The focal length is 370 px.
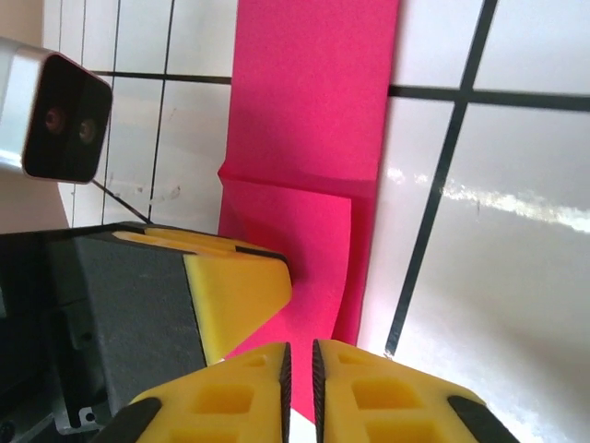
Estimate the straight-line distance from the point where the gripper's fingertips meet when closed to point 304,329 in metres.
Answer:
0.058

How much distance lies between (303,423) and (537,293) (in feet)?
0.353

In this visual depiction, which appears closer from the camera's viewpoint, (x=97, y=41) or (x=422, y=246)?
(x=422, y=246)

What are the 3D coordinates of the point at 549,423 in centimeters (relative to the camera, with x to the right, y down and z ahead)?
(6.4, 5.0, 9.1)

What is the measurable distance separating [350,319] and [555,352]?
63 millimetres

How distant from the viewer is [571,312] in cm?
8.8

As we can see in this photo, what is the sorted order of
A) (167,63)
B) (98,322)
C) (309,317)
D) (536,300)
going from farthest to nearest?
(167,63)
(309,317)
(98,322)
(536,300)

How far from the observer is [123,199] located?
0.978ft

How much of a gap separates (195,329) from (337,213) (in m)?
0.064

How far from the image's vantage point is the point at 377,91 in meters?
0.124

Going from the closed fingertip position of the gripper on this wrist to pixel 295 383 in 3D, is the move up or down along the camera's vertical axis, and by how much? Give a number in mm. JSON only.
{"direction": "down", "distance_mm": 33}

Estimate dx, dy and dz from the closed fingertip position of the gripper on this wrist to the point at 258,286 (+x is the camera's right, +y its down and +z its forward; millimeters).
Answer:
(-14, -13, 32)

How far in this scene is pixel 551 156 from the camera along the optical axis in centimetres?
8.9

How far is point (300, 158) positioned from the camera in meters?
0.151

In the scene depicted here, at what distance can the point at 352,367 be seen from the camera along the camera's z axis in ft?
0.240

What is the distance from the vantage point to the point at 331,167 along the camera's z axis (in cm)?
14.0

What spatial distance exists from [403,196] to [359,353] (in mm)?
58

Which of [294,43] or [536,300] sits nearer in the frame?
[536,300]

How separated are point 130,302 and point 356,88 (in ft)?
0.343

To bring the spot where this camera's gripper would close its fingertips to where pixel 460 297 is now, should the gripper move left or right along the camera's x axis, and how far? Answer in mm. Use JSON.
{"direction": "right", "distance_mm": 47}

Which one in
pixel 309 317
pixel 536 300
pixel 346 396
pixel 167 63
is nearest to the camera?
pixel 346 396

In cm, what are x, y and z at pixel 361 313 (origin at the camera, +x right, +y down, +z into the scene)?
(2.4, 3.2, 13.1)

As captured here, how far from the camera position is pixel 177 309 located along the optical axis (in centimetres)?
11.0

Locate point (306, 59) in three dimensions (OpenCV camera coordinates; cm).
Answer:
(0.5, -6.7, 14.7)

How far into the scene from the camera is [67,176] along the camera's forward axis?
0.442ft

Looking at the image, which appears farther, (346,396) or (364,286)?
(364,286)

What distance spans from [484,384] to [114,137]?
0.316m
